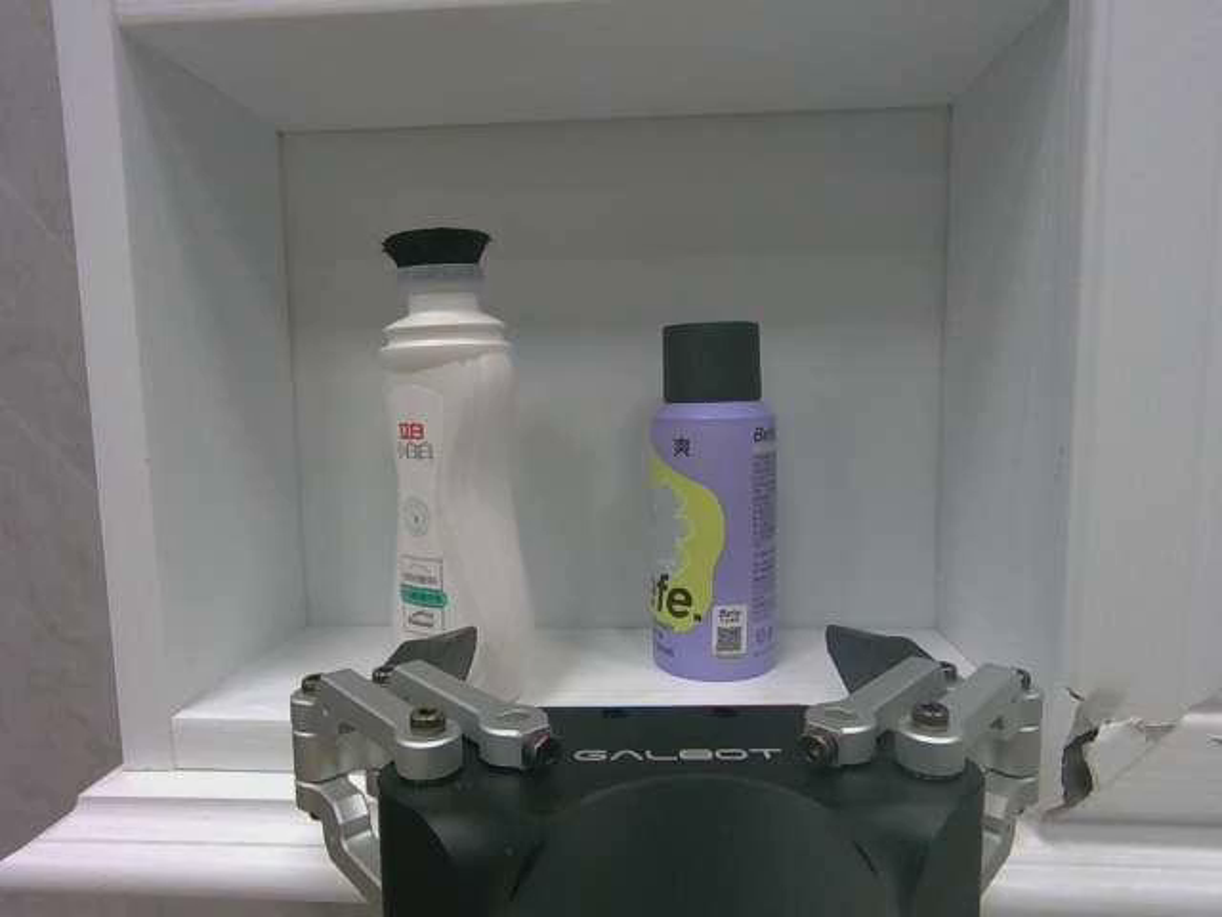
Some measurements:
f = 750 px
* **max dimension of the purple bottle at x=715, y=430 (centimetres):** 11.9
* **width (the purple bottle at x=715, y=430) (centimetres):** 4.1
